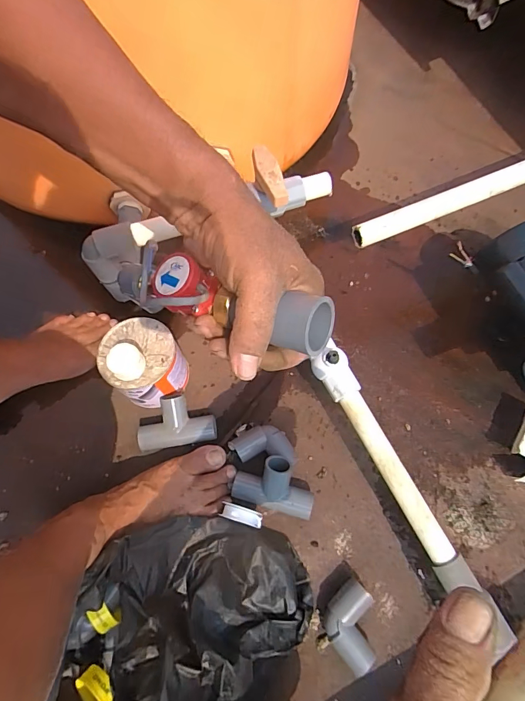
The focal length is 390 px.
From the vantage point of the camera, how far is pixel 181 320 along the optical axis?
60.4cm

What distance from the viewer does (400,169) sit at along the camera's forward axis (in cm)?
71.8

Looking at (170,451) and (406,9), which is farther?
(406,9)

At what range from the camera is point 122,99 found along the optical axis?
0.23m

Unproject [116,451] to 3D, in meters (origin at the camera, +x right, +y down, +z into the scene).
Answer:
(-0.202, 0.140, 0.534)

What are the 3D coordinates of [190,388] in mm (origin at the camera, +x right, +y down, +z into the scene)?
(-106, 56, 565)

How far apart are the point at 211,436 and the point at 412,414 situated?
281mm

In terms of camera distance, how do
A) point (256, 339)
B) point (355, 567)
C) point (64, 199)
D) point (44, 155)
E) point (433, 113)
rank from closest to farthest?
point (256, 339)
point (355, 567)
point (44, 155)
point (64, 199)
point (433, 113)

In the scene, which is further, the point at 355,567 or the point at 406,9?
the point at 406,9

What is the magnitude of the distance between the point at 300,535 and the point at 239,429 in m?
0.16

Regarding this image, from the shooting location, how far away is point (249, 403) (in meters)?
0.56

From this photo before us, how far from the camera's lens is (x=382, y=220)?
44.1 centimetres

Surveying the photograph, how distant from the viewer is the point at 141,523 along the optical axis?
0.45 meters

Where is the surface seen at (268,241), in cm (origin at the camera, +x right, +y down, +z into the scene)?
(0.4, -6.8, 23.9)

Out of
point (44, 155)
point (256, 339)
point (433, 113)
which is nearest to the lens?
point (256, 339)

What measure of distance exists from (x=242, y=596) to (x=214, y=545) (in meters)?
0.06

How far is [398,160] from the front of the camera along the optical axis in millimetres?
729

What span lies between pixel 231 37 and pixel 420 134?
0.51m

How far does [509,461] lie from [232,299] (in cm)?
46.5

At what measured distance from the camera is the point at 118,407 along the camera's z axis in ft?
1.82

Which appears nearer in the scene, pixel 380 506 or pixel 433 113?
pixel 380 506

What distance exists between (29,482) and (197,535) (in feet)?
0.82

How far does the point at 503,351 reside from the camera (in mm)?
569
